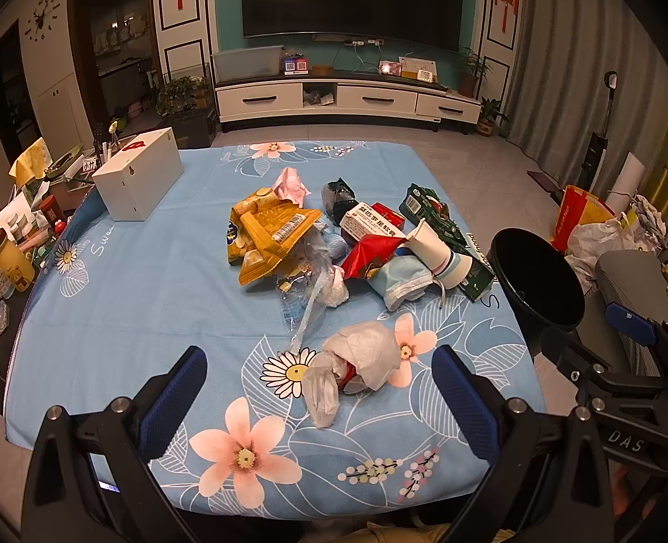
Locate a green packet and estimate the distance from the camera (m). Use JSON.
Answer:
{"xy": [436, 217], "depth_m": 0.383}

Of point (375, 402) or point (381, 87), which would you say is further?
point (381, 87)

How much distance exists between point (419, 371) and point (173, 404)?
260 mm

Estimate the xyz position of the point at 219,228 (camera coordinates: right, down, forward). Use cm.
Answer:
(-18.3, -6.9, 40.6)

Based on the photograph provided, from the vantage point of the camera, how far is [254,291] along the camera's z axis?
0.334 meters

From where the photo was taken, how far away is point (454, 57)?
160.3 cm

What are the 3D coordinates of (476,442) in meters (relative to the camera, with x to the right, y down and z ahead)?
(0.047, 0.055, 0.067)

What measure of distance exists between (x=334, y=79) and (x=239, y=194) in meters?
1.580

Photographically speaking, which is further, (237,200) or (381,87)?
(381,87)

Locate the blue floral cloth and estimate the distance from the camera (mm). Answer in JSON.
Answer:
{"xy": [121, 306], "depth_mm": 298}

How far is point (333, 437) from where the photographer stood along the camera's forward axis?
22.9 centimetres

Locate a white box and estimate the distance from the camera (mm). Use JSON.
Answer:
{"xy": [139, 181], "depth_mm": 383}

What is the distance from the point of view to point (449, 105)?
5.634 feet

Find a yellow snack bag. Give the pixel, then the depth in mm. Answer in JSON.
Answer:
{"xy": [267, 235], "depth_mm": 292}

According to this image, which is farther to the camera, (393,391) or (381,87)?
(381,87)

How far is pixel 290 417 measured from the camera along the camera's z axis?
0.238 m

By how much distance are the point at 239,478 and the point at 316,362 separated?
142mm

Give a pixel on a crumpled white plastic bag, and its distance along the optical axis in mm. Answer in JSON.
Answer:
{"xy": [361, 359], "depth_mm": 219}

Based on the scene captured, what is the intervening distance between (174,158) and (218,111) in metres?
1.493

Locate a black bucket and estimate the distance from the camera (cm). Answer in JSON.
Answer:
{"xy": [538, 275], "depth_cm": 46.2}

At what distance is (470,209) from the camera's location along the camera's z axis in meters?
1.223

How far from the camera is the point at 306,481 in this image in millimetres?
198

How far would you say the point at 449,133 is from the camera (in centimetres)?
191.8
